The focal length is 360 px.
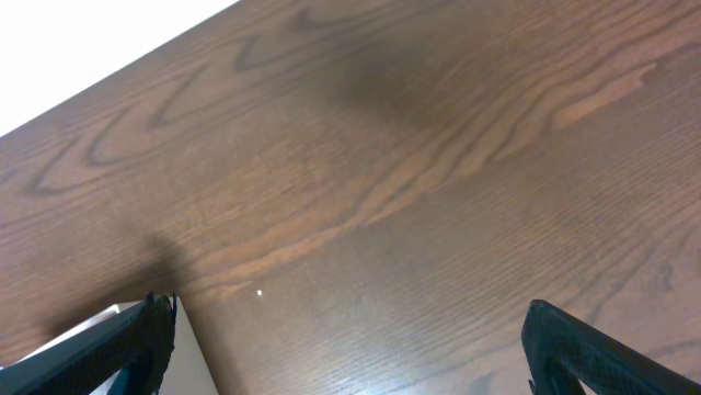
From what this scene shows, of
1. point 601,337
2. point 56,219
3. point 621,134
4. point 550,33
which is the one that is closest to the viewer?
point 601,337

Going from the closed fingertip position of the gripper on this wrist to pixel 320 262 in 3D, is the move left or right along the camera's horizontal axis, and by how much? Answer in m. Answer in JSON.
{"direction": "left", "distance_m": 0.029}

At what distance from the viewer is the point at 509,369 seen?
0.334 m

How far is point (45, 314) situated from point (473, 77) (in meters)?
0.587

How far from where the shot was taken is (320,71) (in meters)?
0.431

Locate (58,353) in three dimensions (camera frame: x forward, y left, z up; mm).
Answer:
(68, 56, -31)

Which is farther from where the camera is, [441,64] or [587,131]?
[441,64]

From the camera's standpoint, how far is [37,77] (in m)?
0.454

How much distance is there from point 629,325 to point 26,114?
30.21 inches

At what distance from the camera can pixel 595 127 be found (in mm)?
362

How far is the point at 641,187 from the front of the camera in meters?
0.343

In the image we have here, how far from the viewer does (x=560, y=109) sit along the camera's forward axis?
372 millimetres

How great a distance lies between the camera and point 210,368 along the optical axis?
38.6cm

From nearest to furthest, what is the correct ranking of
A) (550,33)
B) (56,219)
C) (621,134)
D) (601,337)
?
1. (601,337)
2. (621,134)
3. (550,33)
4. (56,219)

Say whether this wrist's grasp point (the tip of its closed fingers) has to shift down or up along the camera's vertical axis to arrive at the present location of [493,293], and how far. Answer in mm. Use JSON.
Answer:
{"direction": "down", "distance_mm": 61}

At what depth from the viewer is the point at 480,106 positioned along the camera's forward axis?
1.272 feet

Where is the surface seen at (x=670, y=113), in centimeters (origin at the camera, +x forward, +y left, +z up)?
(35.1, -32.3, 8.2)

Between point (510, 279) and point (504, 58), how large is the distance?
0.239 m

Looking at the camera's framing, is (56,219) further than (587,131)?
Yes

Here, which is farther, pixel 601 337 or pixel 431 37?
pixel 431 37

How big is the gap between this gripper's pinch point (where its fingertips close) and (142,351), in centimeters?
4.9

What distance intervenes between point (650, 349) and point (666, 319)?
0.101 feet

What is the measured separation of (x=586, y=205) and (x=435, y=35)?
0.246 meters

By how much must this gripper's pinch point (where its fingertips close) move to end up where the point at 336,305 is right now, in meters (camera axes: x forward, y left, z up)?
(0.280, 0.011, -0.080)

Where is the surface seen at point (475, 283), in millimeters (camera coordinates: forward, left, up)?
(354, -129, -87)

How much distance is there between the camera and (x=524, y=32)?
0.395 metres
